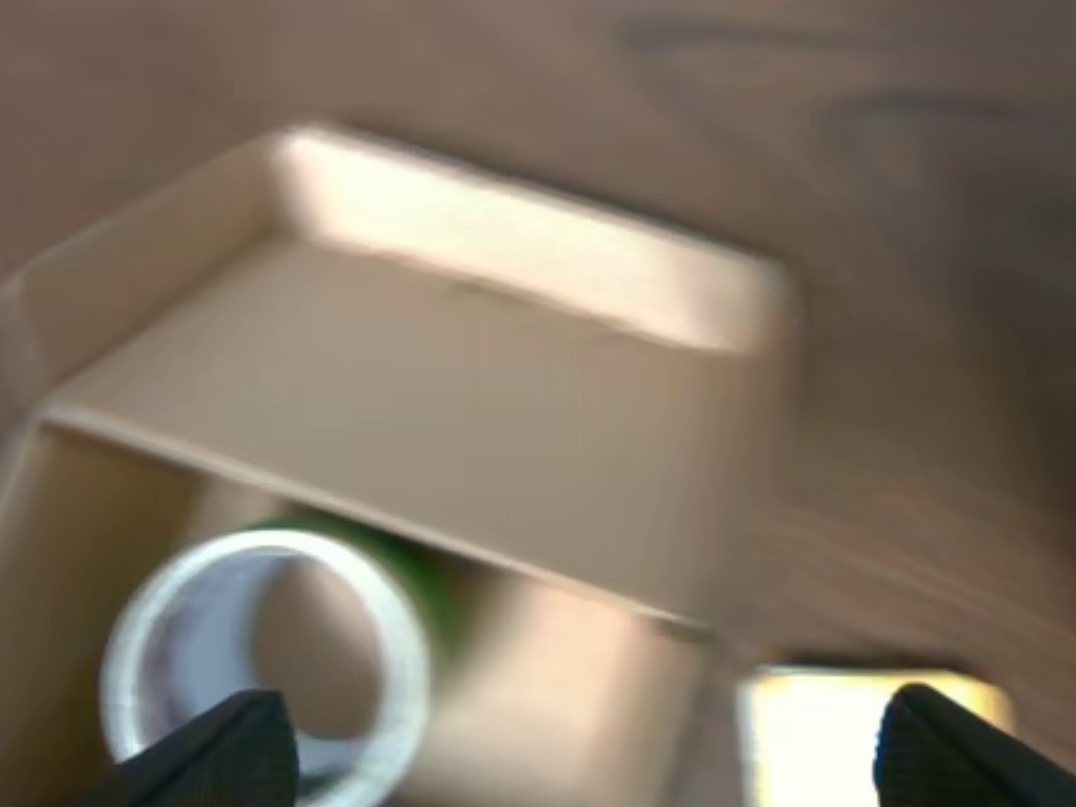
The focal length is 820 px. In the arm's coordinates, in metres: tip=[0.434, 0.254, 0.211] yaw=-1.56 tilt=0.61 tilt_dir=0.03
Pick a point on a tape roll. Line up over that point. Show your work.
Tape roll: pixel (179, 654)
Where the gripper would land: (592, 646)
Error right in the image ≈ -0.136 m
Error up in the image ≈ -0.002 m
Image right, in the arm's axes = (cos(yaw), sin(yaw)) = (cos(-1.56), sin(-1.56)) = (0.011, -1.000)
Image up, in the arm's axes = (-sin(yaw), cos(yaw)) = (1.000, 0.011)
Move = error right · image right + error up · image up = -0.136 · (0.011, -1.000) + (-0.002) · (1.000, 0.011) = (-0.003, 0.136) m
Target = tip + move = (0.434, 0.254) + (-0.003, 0.136) = (0.431, 0.390) m
Distance to move = √((-0.003)² + 0.136²) = 0.136 m
Already lined up (within 0.02 m)? 0.136 ≥ 0.02, so no
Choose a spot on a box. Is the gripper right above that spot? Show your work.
Box: pixel (365, 335)
Where the gripper would land: (592, 646)
Error right in the image ≈ -0.085 m
Error up in the image ≈ 0.113 m
Image right, in the arm's axes = (cos(yaw), sin(yaw)) = (cos(-1.56), sin(-1.56)) = (0.011, -1.000)
Image up, in the arm's axes = (-sin(yaw), cos(yaw)) = (1.000, 0.011)
Move = error right · image right + error up · image up = -0.085 · (0.011, -1.000) + 0.113 · (1.000, 0.011) = (0.112, 0.086) m
Target = tip + move = (0.434, 0.254) + (0.112, 0.086) = (0.546, 0.340) m
Distance to move = √(0.112² + 0.086²) = 0.141 m
Lined up (within 0.02 m)? 0.141 ≥ 0.02, so no
